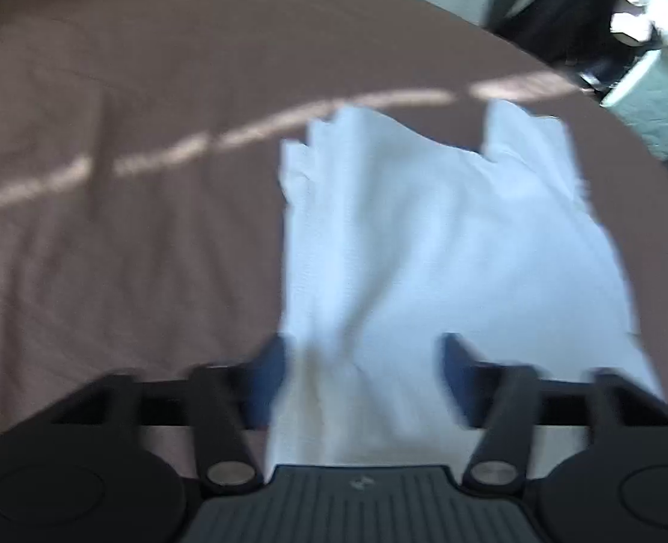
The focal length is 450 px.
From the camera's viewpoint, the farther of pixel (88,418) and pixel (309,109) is pixel (309,109).
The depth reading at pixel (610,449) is 2.4 inches.
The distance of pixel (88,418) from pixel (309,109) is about 10.3 inches.
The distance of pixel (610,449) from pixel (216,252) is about 7.1 inches.
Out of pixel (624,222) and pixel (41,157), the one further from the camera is pixel (624,222).
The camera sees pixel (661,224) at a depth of 21.6 inches.
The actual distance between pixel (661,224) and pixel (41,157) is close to 29.0 inches.
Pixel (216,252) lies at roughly 8.1 inches from the camera.
